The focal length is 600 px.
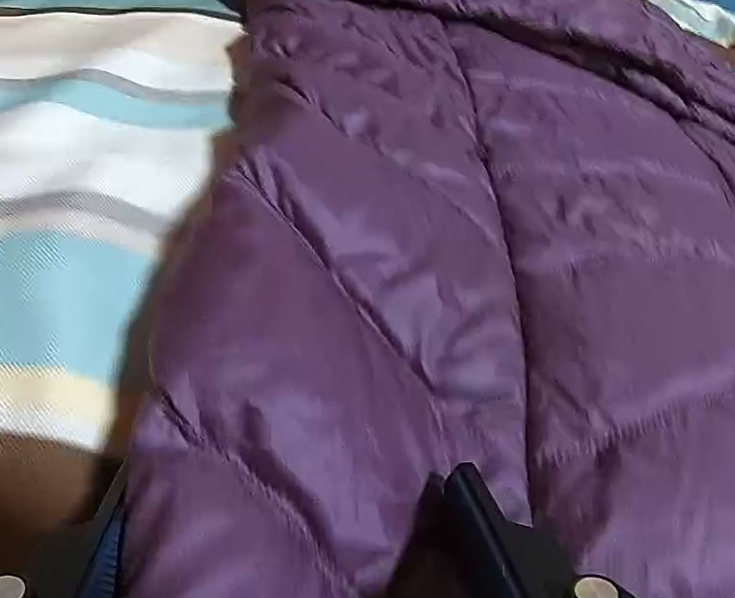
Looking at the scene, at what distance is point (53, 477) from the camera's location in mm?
105

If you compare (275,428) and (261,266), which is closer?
(275,428)

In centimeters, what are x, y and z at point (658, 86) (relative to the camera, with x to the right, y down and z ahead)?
(17.6, -12.7, 31.3)

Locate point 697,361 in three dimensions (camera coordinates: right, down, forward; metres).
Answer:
(0.101, 0.017, 0.162)

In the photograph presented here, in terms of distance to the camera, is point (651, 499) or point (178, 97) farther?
point (178, 97)

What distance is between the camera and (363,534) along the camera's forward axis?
0.348ft

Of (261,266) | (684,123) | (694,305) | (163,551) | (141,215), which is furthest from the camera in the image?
(684,123)

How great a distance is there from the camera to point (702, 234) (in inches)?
8.51

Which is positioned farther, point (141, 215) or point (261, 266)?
point (141, 215)

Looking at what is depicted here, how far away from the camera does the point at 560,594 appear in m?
0.078

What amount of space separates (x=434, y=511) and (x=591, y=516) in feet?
0.123

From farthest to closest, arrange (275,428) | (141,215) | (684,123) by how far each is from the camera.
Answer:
(684,123)
(141,215)
(275,428)

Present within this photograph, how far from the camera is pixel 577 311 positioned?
163mm

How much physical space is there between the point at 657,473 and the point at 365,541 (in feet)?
0.250

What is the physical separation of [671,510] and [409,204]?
10.6 centimetres

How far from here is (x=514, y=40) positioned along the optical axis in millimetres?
293

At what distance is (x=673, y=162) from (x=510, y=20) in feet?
0.362

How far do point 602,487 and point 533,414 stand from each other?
0.081 feet

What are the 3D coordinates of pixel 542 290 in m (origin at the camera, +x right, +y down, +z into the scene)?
(0.050, -0.003, 0.166)

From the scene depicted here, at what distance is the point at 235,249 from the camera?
0.135 metres

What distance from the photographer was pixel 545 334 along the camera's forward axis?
6.09 inches

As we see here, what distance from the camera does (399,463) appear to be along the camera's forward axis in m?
0.119

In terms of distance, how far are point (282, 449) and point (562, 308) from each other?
0.304 feet
